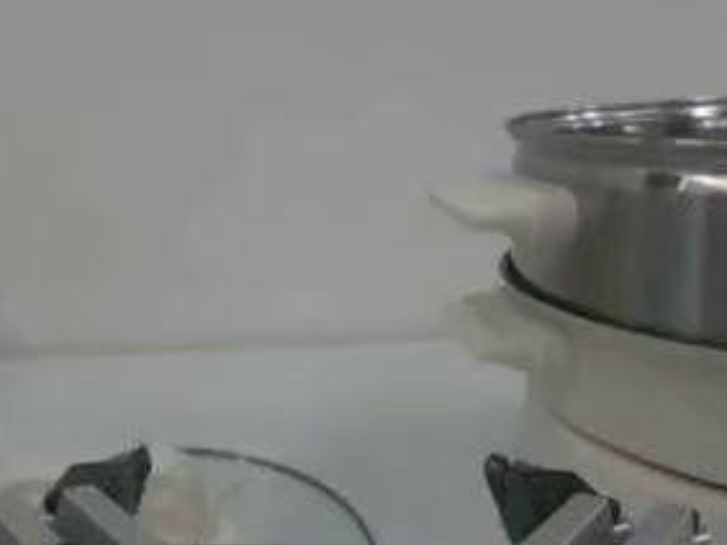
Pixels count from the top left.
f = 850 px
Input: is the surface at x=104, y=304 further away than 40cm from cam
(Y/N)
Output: Y
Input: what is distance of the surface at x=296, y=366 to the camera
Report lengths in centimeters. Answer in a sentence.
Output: From where the picture was taken, the surface at x=296, y=366 is about 70.3cm away.
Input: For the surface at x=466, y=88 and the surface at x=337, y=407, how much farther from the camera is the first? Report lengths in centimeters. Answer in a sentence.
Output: Taking the surface at x=337, y=407 as the reference, the surface at x=466, y=88 is farther away by 11.6cm.
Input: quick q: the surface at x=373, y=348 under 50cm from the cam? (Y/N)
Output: N
